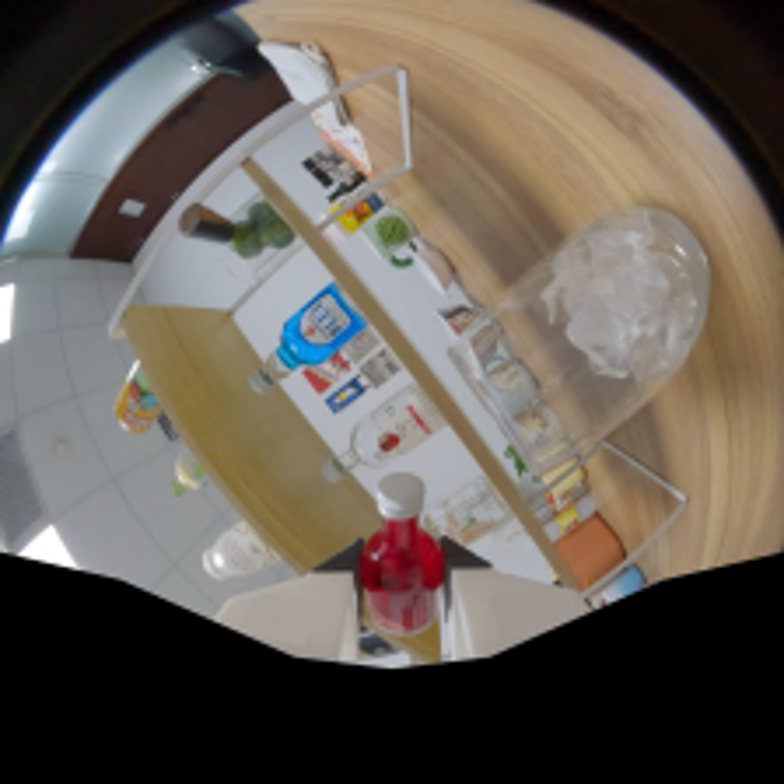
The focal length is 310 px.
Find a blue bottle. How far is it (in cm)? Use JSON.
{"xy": [327, 323], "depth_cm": 18.6}
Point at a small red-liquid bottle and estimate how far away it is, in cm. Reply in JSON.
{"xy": [400, 568], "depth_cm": 10.1}
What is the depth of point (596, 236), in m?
0.081
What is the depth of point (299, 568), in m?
0.208
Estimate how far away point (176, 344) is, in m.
0.236
